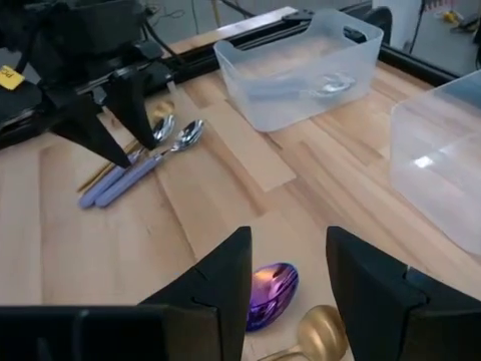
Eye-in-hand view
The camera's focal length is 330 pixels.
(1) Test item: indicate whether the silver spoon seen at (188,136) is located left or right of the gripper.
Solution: Left
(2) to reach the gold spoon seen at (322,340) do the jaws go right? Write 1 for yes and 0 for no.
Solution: 1
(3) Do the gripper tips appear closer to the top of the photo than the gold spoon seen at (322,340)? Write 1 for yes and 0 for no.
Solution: 1
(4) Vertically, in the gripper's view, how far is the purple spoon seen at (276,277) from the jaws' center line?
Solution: 3.9 inches down
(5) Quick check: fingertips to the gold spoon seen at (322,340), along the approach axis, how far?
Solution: 2.9 inches
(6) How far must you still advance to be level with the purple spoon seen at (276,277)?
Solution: 4.3 inches
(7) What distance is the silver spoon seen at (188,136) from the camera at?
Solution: 16.6 inches
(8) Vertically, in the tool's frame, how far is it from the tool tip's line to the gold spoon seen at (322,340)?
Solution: 4.9 inches down
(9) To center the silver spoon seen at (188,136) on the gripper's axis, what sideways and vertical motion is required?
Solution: 4.2 inches left / 1.5 inches down
